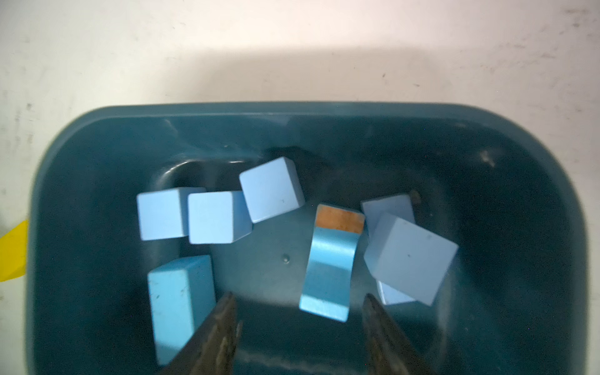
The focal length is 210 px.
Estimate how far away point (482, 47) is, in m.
0.139
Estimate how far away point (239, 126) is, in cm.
10.5
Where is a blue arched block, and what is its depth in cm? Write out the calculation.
Location: (331, 259)
Edge pixels: (309, 258), (352, 266)
Size in the image = √((352 − 309)² + (266 − 258)²) = 44 px
Physical size ≈ 2.7 cm
Distance = focal length × physical size / size in the image = 210 × 2.7 / 44 = 12.9 cm
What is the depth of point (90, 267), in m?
0.130
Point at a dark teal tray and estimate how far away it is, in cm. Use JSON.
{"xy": [292, 110], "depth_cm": 8.8}
